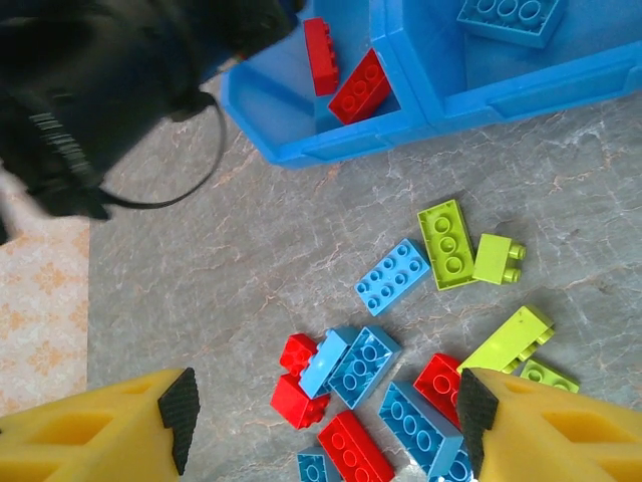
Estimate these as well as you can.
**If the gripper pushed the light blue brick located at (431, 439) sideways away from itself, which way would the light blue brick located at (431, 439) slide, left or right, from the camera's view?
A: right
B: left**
A

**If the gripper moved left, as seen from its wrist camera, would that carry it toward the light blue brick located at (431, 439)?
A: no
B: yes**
A

